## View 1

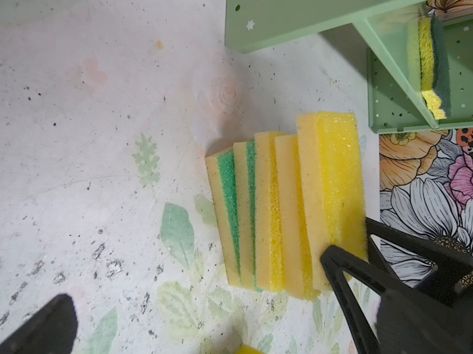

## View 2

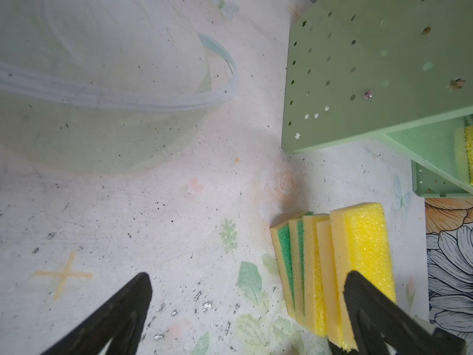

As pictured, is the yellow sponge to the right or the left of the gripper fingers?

right

